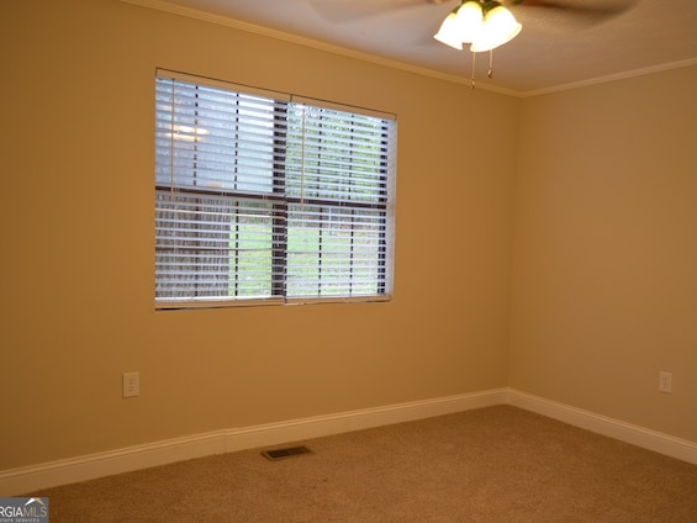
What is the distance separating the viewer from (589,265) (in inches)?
149

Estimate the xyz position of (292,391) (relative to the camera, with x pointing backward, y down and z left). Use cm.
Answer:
(-337, 78, 33)

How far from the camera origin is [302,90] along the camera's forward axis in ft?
10.8

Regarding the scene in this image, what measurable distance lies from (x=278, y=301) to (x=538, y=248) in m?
2.02

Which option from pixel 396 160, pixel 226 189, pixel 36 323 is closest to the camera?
pixel 36 323

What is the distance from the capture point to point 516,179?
14.1ft

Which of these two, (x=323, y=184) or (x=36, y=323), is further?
(x=323, y=184)

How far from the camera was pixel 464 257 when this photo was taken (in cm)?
405

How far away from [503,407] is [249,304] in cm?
218

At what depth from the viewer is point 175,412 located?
9.87 ft

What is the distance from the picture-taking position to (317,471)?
116 inches

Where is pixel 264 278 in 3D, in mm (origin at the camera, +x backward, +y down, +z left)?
(-3267, 96, 482)

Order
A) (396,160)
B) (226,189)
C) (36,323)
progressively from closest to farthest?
(36,323)
(226,189)
(396,160)

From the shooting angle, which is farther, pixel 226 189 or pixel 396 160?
pixel 396 160

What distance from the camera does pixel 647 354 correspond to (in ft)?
11.3

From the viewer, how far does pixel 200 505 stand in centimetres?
254

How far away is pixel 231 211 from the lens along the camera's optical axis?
3.14 meters

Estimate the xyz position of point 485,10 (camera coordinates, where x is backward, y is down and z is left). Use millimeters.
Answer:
(-2305, -1034, -565)

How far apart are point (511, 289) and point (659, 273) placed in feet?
3.72

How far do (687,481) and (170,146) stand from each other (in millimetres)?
3236

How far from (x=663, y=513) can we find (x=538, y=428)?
1179mm

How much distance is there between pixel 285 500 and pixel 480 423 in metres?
1.68
